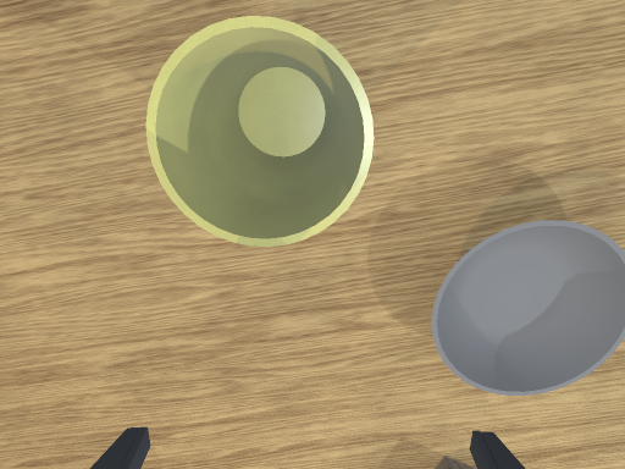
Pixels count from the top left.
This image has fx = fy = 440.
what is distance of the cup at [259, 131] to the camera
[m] 0.227 m
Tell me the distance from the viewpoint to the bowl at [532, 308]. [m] 0.263 m
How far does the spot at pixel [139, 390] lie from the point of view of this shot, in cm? 29.4 cm
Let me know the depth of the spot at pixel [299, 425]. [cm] 30.3 cm
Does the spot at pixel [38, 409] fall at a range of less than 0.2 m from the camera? nope
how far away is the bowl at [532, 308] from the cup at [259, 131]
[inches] 7.5 in
